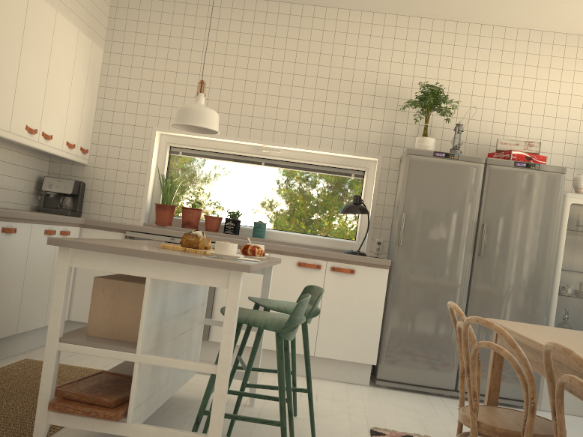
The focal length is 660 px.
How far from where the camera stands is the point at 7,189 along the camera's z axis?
16.1 ft

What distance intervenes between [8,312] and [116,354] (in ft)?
5.75

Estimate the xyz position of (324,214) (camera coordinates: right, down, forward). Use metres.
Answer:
(0.28, -0.03, 5.55)

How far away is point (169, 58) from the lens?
551 cm

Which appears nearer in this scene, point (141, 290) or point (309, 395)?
point (141, 290)

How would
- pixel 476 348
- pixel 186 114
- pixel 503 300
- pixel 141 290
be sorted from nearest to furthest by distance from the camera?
pixel 476 348, pixel 141 290, pixel 186 114, pixel 503 300

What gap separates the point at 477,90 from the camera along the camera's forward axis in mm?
5336

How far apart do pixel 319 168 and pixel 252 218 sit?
2.31ft

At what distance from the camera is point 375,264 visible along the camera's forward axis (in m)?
4.79

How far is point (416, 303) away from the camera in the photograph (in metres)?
4.78

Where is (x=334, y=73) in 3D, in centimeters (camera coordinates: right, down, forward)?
(35, -118, 542)

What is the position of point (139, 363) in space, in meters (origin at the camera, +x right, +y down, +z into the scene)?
(-0.59, 0.56, 2.57)

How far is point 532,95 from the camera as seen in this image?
531 cm

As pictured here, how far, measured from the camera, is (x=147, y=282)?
257cm

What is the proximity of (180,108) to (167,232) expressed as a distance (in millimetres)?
1874

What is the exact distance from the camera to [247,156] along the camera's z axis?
5.61 metres

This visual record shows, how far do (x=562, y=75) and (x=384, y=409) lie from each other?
9.96ft

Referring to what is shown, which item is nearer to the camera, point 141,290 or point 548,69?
point 141,290

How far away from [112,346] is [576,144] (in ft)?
13.6

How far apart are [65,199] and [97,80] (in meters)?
1.02

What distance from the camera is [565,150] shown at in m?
5.27

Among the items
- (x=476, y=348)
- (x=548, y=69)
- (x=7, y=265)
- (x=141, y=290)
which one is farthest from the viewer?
(x=548, y=69)

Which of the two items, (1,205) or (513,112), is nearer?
(1,205)
